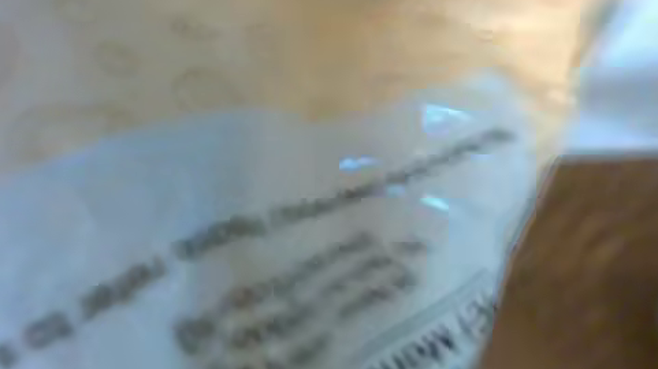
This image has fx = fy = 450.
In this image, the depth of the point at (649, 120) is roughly 46.9 cm.
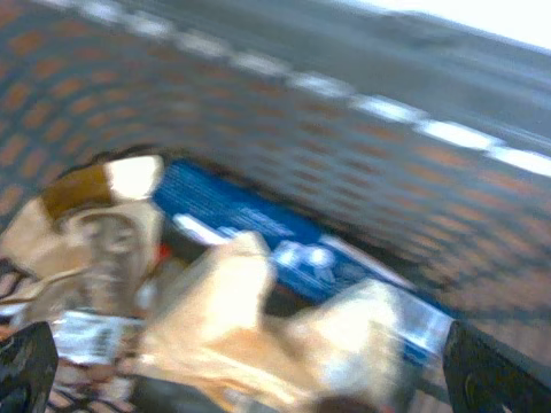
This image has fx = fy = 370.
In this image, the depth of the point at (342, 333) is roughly 27.5 cm.
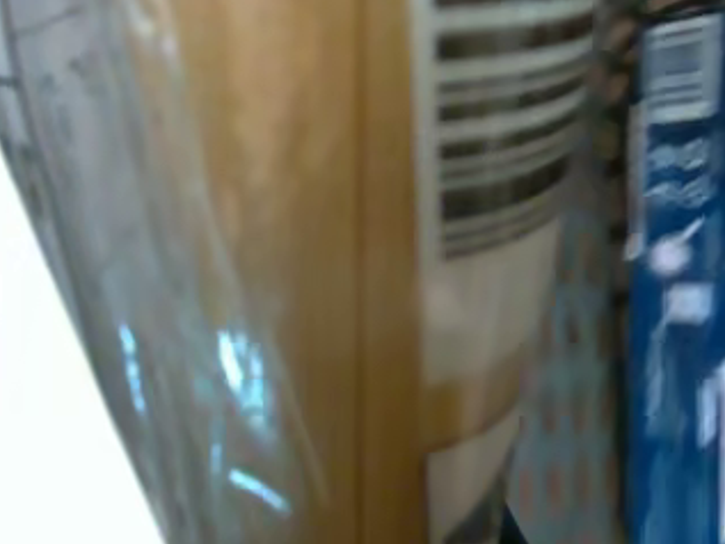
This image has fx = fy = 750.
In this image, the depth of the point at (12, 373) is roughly 34.2 cm.
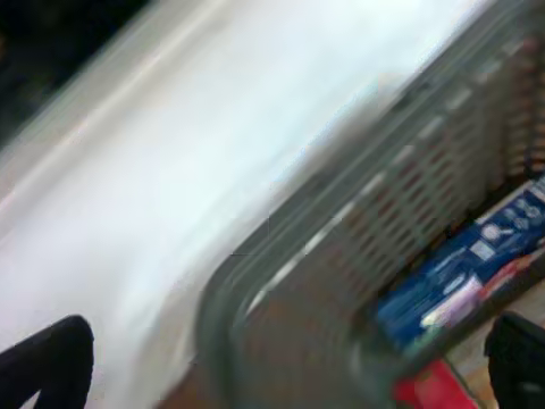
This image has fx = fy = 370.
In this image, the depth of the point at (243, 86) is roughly 36.7 cm.
